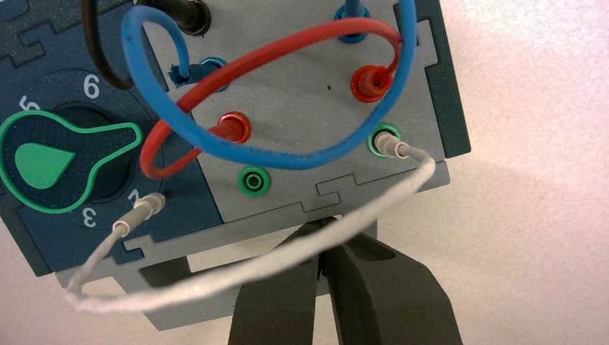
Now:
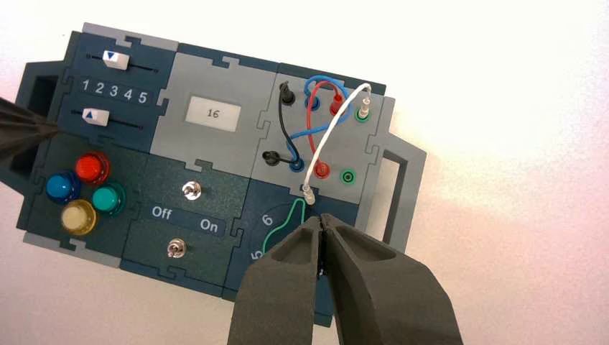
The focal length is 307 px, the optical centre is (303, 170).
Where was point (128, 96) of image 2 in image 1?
out of view
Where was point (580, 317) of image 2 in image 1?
out of view
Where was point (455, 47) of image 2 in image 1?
out of view
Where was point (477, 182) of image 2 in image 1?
out of view
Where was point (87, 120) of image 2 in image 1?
out of view
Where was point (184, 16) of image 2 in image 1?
out of view
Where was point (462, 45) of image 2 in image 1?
out of view
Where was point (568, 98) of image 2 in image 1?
out of view
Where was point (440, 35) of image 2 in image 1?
out of view
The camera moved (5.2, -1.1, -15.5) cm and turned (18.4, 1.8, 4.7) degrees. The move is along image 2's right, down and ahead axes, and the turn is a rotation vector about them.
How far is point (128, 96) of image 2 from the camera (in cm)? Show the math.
Same point in image 1: out of view, so can't triangulate
Estimated depth ≈ 29.4 cm
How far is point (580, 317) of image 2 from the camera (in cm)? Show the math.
Same point in image 1: out of view, so can't triangulate
Estimated depth ≈ 33.6 cm
